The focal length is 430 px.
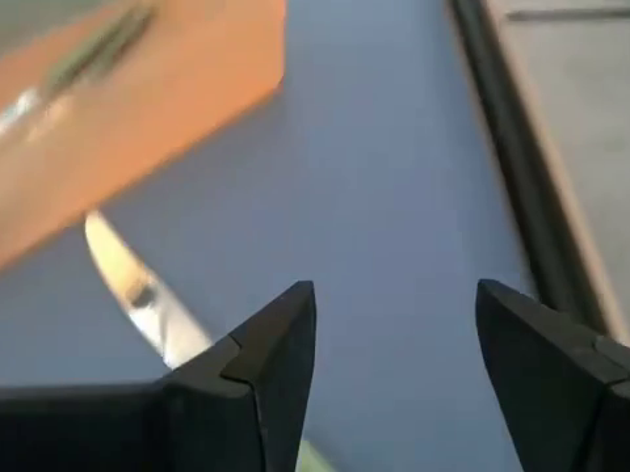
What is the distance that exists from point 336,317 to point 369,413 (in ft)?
0.147

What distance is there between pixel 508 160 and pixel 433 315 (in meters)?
0.105

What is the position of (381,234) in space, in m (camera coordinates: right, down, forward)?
(0.035, -0.001, 0.222)

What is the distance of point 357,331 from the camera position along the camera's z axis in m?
0.195

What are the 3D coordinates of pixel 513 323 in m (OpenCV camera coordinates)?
(0.039, 0.017, 0.080)

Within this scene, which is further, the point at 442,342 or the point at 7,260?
the point at 7,260

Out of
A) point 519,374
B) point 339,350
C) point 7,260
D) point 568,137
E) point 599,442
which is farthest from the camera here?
point 568,137

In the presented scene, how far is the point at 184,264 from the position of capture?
0.731 feet

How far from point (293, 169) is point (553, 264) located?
0.489 feet

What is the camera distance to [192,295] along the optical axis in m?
0.213

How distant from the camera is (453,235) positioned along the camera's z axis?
8.58 inches

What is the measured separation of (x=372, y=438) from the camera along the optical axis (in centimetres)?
17.0

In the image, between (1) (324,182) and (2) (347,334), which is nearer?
(2) (347,334)

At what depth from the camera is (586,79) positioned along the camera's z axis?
5.001 feet

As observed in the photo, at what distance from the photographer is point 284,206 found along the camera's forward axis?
238 mm

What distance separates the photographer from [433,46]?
12.17 inches

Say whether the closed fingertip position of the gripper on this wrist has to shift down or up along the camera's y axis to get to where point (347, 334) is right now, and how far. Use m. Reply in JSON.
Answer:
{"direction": "down", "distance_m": 0.027}

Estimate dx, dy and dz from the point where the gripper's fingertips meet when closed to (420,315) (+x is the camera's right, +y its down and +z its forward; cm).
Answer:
(3.0, 1.9, 8.8)

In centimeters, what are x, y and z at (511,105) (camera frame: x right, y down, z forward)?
(12.1, -8.1, 25.3)

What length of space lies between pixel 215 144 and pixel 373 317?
0.482 ft

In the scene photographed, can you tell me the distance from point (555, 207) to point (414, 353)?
105 millimetres

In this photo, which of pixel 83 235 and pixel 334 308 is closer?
pixel 334 308

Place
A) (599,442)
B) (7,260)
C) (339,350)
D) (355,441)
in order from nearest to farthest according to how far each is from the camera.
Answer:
(599,442) → (355,441) → (339,350) → (7,260)

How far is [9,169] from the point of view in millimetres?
186

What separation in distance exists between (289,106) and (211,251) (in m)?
0.115

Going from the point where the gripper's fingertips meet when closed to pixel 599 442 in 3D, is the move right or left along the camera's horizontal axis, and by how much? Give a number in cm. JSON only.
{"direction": "right", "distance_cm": 2.1}

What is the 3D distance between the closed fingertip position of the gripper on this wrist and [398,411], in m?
0.087
